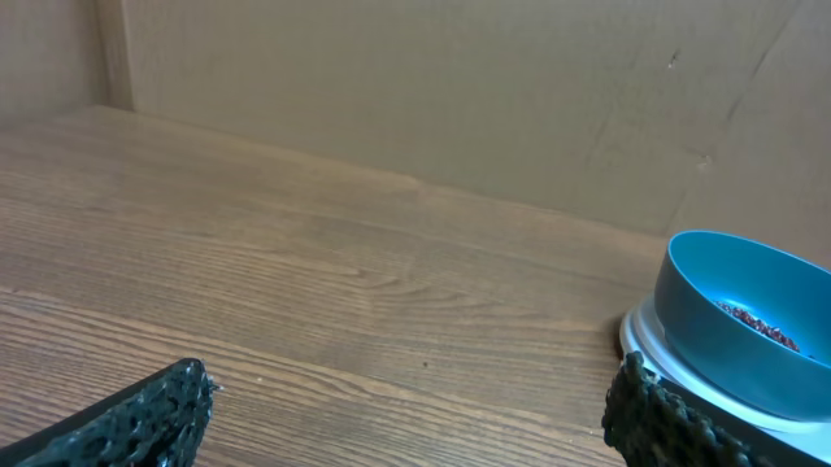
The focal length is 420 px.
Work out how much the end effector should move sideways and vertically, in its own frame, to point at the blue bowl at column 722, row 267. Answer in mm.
It's 279 mm to the right and 123 mm down.
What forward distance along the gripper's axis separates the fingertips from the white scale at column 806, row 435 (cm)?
12.9 cm forward.
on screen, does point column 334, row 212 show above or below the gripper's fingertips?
Point column 334, row 212 appears above the gripper's fingertips in the camera image.
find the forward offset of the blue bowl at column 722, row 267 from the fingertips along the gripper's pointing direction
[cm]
Looks like 26.0 cm.
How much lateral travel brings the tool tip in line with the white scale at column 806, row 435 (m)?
I'd say 0.270 m to the right.
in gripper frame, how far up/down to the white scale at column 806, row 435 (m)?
It's 0.180 m down.
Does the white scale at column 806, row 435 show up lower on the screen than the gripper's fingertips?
Yes.
